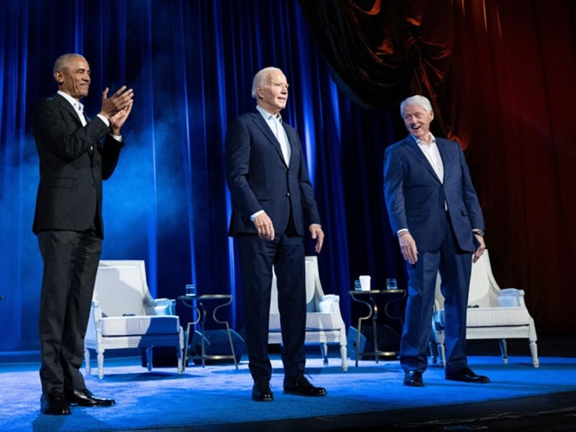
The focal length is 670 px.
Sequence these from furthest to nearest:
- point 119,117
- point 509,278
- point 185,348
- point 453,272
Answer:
point 509,278 → point 185,348 → point 453,272 → point 119,117

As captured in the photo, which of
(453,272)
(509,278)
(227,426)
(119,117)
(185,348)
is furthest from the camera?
(509,278)

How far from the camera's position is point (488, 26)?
693cm

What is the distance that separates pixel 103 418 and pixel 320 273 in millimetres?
4552

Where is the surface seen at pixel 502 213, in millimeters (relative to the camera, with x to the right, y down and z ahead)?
(2081, -23, 6523)

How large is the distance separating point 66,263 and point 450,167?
2.00 meters

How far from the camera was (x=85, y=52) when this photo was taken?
6.77m

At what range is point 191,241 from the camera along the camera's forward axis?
22.3ft

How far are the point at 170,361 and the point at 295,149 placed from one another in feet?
9.12

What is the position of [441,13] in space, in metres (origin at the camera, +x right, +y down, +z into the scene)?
(1.53, -2.03, 6.73)

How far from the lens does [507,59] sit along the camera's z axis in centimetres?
687

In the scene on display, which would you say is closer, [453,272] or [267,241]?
[267,241]

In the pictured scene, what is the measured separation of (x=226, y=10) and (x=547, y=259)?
414cm

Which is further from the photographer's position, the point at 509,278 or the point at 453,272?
the point at 509,278

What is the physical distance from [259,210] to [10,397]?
5.38ft

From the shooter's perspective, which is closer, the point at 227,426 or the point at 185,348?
the point at 227,426

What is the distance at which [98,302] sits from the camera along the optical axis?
4613 mm

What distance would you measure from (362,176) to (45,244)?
469 centimetres

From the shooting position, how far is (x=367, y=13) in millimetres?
6145

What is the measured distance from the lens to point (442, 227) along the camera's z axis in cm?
340

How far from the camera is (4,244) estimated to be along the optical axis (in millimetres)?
6402

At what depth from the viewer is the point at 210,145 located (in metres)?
6.95

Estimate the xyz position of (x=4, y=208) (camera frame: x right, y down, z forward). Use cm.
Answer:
(-272, -7, 645)
